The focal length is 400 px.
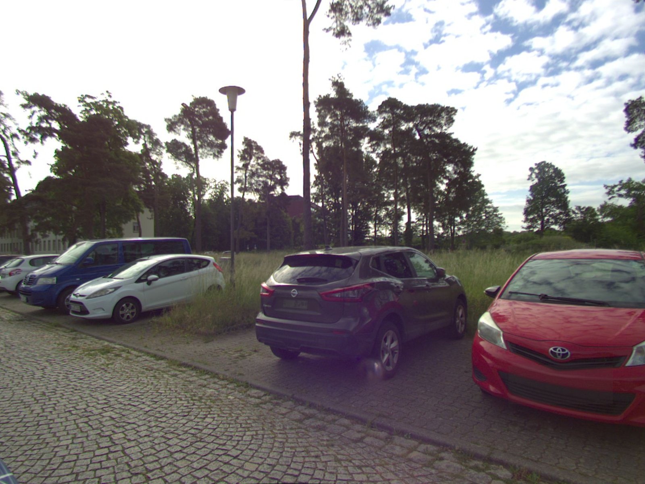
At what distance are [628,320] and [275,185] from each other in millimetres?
66933

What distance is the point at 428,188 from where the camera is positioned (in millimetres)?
50096

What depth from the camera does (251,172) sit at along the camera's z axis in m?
72.1

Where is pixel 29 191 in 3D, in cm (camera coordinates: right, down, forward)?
(-2466, -410, 3200)

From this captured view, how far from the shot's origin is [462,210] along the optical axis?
47.6 meters

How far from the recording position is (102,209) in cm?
4412

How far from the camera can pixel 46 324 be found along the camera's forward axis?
8.94 m

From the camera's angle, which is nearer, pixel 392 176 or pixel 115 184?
pixel 115 184

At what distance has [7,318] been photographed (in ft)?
32.2

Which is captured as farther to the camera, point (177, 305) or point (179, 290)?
point (179, 290)

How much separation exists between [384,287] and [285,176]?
68961mm

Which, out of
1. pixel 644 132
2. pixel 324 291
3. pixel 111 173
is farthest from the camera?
pixel 644 132

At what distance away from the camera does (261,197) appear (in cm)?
7072

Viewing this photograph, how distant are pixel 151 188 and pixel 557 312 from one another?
74850mm

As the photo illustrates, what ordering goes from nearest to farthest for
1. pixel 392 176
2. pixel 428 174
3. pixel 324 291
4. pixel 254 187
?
pixel 324 291, pixel 428 174, pixel 392 176, pixel 254 187

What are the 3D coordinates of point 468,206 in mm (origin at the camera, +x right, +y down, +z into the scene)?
(17115, -4115, 49039)

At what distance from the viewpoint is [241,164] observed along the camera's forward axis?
7138 centimetres

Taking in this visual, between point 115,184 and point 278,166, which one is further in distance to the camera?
point 278,166

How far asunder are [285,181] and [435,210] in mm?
26593

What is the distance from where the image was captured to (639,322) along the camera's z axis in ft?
11.7

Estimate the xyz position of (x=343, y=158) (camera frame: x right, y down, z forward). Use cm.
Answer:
(229, -897, 4492)

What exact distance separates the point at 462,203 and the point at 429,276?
4315cm

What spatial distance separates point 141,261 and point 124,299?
156 centimetres
